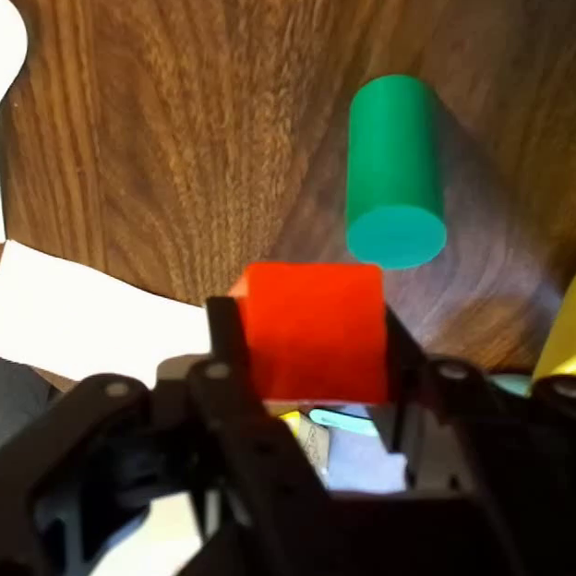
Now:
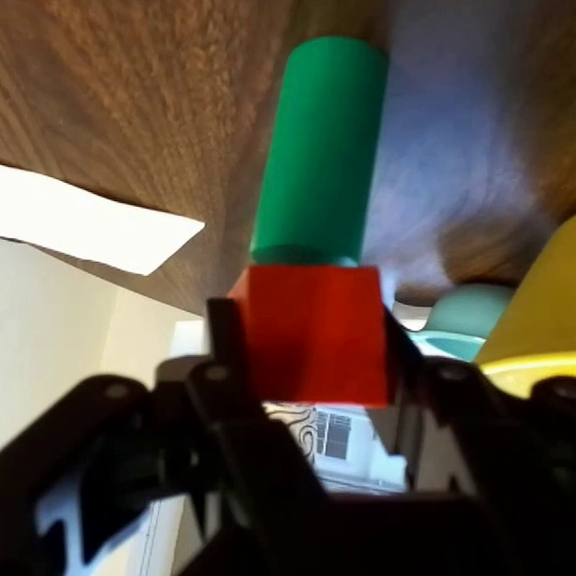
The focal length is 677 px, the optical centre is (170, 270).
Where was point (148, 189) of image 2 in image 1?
[186, 276]
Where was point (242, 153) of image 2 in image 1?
[287, 218]
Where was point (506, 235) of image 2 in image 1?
[522, 305]
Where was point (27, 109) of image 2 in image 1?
[94, 178]
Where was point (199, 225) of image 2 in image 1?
hidden
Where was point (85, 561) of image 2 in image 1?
on the gripper
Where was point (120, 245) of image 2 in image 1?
[141, 358]
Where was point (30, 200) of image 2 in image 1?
[61, 303]
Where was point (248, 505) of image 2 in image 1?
on the gripper
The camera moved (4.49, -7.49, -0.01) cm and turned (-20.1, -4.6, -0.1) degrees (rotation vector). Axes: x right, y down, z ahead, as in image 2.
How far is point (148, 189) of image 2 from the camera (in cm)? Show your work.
Match in image 1: (186, 276)
Lens distortion: small
Corrected for the turn = (186, 276) rotated by (20.1, 4.6, 0.1) degrees = (244, 28)
Disparity in y = 28 − 189 = -161 px
Pixels from centre = 28 − 270 = -242 px
Depth = (focal length × move down − pixels from centre × move ahead) ÷ disparity = (677 × (-7.49) − (-242) × (-0.01)) ÷ (-161) = (-5070.73 − 2.42) ÷ (-161) = -5073.15 ÷ (-161) = 31.5 cm
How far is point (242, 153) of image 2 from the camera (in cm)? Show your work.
Match in image 1: (287, 218)
Lens distortion: small
Corrected for the turn = (287, 218) rotated by (20.1, 4.6, 0.1) degrees = (359, -42)
Disparity in y = -42 − 153 = -195 px
Pixels from centre = -42 − 270 = -312 px
Depth = (focal length × move down − pixels from centre × move ahead) ÷ disparity = (677 × (-7.49) − (-312) × (-0.01)) ÷ (-195) = (-5070.73 − 3.12) ÷ (-195) = -5073.85 ÷ (-195) = 26.0 cm
